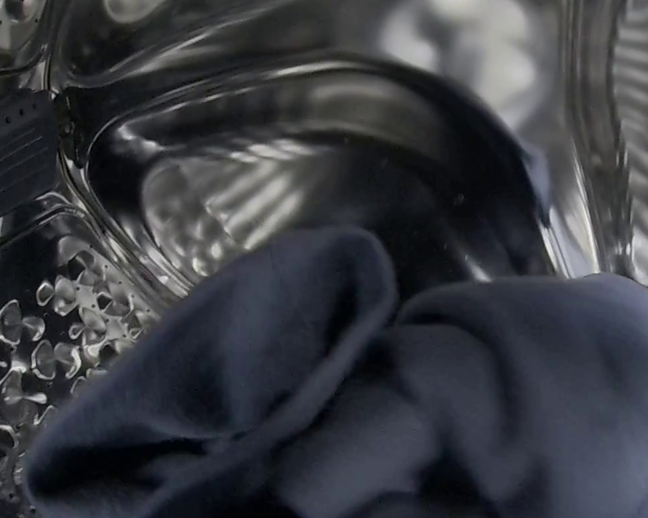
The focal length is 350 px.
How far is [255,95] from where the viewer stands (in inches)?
7.72

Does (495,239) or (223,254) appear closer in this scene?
(495,239)

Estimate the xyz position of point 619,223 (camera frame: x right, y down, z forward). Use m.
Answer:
(0.185, -0.036, 0.175)

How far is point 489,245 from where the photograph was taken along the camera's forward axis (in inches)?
7.72

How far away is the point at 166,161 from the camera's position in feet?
0.752

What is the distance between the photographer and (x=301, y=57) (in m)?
0.180

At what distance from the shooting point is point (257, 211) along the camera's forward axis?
23.2cm

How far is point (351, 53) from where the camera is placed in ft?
0.566

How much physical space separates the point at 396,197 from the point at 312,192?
49mm

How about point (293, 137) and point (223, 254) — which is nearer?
point (293, 137)

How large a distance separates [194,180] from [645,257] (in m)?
0.311

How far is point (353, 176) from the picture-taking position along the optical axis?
204mm

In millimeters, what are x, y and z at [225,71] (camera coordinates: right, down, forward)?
(-57, -102, 193)

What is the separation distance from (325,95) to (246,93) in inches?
1.72

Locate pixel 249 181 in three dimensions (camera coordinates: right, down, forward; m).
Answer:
(-0.045, -0.047, 0.222)

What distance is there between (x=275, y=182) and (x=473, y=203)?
0.380ft

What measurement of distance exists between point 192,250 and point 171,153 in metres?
0.067

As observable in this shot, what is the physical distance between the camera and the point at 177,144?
22.3 centimetres

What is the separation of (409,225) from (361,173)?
40 mm

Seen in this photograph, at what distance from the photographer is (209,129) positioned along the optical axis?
0.698ft
